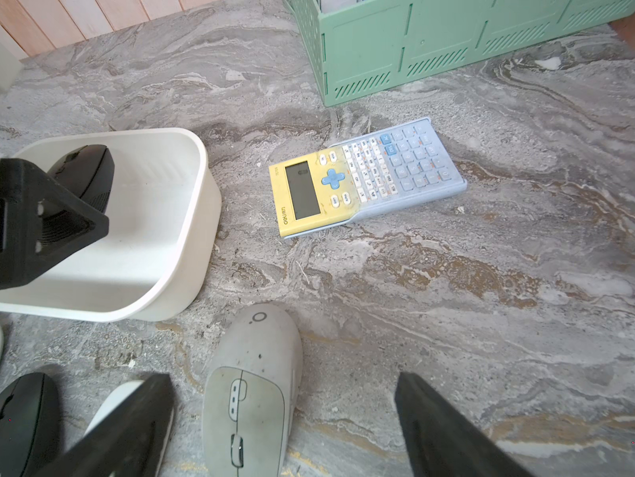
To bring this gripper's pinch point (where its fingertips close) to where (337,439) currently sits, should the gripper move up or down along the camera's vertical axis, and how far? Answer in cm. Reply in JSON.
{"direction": "down", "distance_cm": 8.0}

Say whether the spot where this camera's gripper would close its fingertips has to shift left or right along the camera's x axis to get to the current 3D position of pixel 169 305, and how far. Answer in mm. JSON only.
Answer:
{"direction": "left", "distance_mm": 104}

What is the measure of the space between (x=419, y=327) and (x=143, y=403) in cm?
19.0

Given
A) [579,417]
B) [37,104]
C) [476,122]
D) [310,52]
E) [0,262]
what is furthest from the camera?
[37,104]

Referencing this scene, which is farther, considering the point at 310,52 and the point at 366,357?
the point at 310,52

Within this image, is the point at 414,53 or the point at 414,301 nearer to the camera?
the point at 414,301

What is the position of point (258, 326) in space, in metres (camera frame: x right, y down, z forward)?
(-0.045, 0.060, 0.194)

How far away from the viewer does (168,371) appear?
0.214 m

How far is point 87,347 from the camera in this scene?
0.227 meters

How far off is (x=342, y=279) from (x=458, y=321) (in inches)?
3.52

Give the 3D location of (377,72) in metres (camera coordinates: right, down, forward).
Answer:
(0.063, -0.168, 0.296)

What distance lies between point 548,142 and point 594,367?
17.8 centimetres

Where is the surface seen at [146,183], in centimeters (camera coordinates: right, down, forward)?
(-20.3, -6.1, 29.2)

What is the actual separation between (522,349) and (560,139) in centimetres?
18.6

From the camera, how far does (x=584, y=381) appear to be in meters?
0.194

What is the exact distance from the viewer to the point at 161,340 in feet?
0.735

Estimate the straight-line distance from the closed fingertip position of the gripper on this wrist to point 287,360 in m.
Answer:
0.090

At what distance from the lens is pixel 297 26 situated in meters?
0.397

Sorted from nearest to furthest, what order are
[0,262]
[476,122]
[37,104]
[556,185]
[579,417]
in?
[0,262] < [579,417] < [556,185] < [476,122] < [37,104]

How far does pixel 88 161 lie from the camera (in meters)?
0.204

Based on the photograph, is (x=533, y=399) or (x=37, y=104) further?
(x=37, y=104)

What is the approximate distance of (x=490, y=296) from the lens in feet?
0.718

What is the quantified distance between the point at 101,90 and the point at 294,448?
0.539 meters

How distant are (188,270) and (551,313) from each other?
0.880 ft

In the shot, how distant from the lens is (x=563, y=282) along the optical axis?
0.219 m

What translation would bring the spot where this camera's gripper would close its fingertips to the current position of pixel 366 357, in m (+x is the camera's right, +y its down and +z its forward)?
(0.046, 0.034, 0.113)

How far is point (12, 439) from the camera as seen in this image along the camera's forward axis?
0.578 ft
